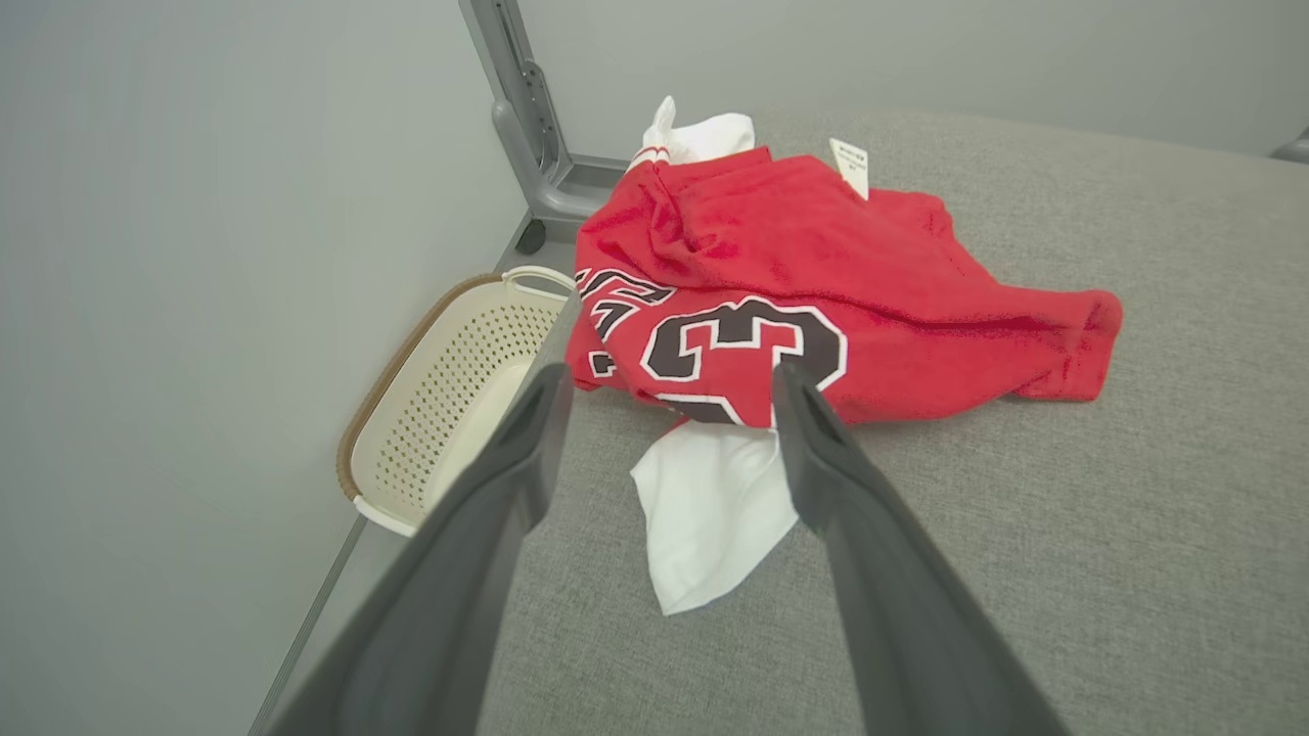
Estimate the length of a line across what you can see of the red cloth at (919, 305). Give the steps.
Real size ≈ 25.4 cm
Edges: (577, 266), (1118, 329)
Apparent size = √((1118 − 577)² + (329 − 266)²) = 545 px
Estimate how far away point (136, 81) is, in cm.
30.0
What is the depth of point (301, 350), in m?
0.446
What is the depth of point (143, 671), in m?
0.346
